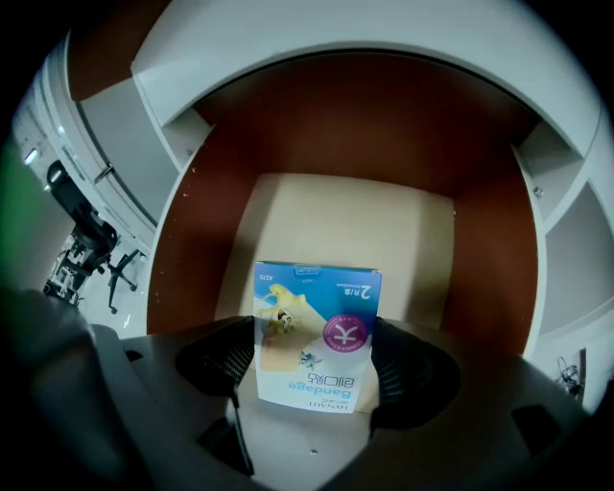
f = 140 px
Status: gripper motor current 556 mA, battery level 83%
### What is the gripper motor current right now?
The gripper motor current is 556 mA.

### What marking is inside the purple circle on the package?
A white symbol resembling an upside-down Y with a bar

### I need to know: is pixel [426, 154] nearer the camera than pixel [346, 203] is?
yep

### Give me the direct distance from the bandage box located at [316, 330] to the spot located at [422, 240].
17 cm

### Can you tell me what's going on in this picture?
A gripper with black fingers holds a blue and white bandage box in front of an open compartment with reddish-brown sides, with white cabinetry around it and a black office chair off to the left.

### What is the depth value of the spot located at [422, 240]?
16 cm

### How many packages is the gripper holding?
Just one

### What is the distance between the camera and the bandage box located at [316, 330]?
9 cm

